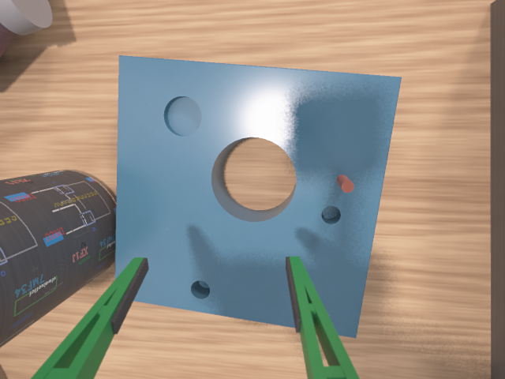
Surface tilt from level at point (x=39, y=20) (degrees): 90
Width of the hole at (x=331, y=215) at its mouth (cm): 1.0
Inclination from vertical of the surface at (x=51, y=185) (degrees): 0
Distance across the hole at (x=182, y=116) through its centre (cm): 2.0
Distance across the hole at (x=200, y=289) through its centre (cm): 1.1
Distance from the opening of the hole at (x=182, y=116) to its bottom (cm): 0.5
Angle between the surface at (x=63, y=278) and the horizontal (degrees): 90
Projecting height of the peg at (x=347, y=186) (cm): 2.0
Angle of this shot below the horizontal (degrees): 77
